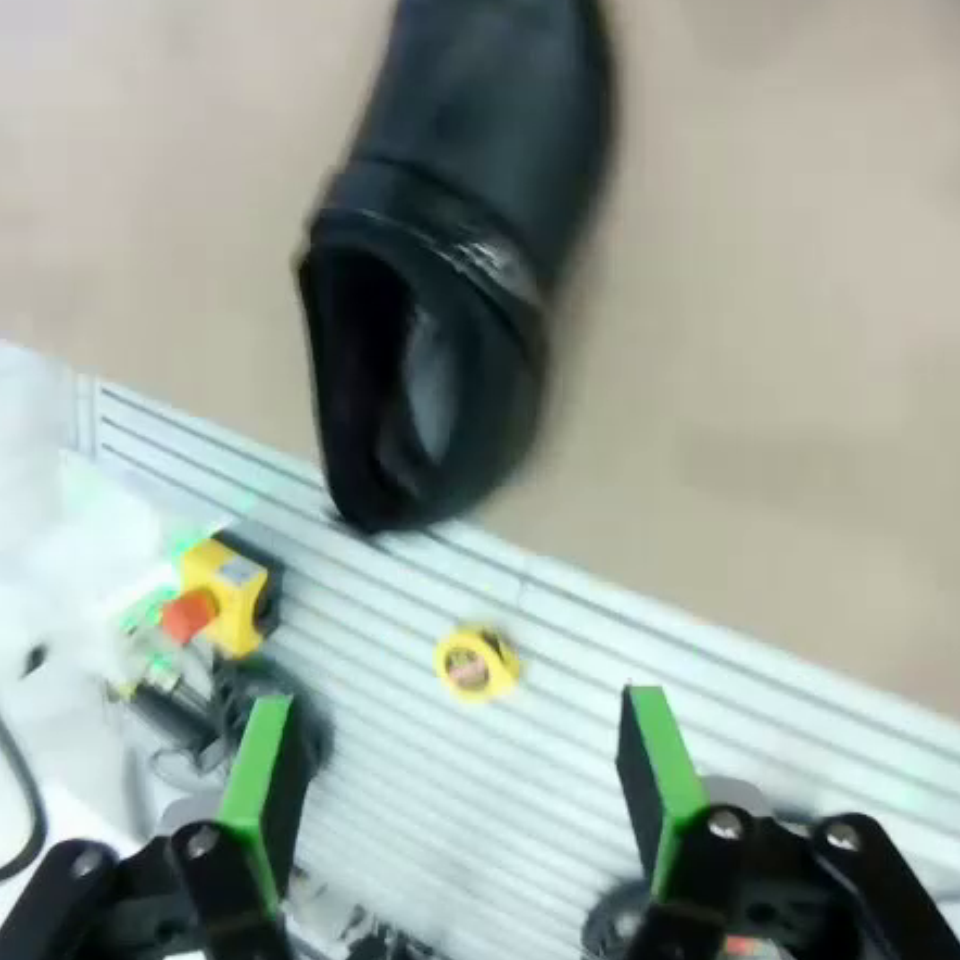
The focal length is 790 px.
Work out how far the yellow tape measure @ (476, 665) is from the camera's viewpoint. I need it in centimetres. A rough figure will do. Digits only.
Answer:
58
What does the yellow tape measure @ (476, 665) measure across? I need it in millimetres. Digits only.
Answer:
58
